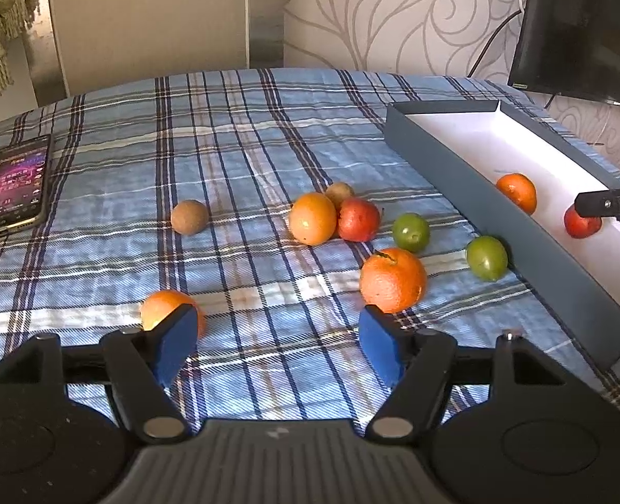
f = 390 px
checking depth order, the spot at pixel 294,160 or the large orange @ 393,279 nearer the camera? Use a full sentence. Comparing the spot at pixel 294,160 and the large orange @ 393,279, the smaller distance from the camera belongs to the large orange @ 393,279.
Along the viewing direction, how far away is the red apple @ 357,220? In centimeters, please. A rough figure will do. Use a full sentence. The distance from the camera to the red apple @ 357,220 is 25 centimeters.
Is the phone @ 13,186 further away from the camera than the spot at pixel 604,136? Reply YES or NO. NO
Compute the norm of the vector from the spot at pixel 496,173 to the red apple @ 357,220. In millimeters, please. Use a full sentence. The real-world distance between the spot at pixel 496,173 and the red apple @ 357,220 is approximately 190 millimeters.
